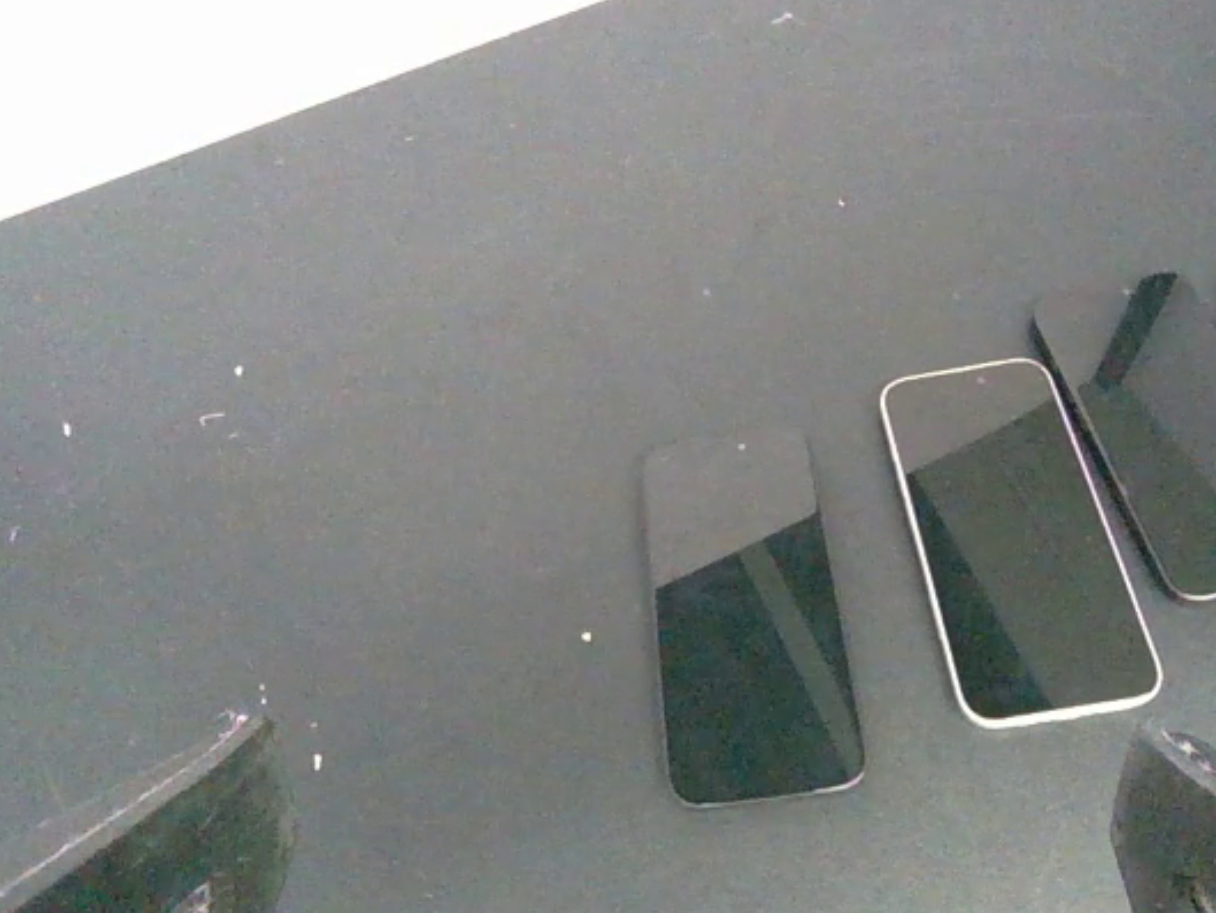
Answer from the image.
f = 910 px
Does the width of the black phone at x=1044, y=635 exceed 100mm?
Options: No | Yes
No
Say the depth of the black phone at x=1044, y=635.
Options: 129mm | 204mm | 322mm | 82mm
322mm
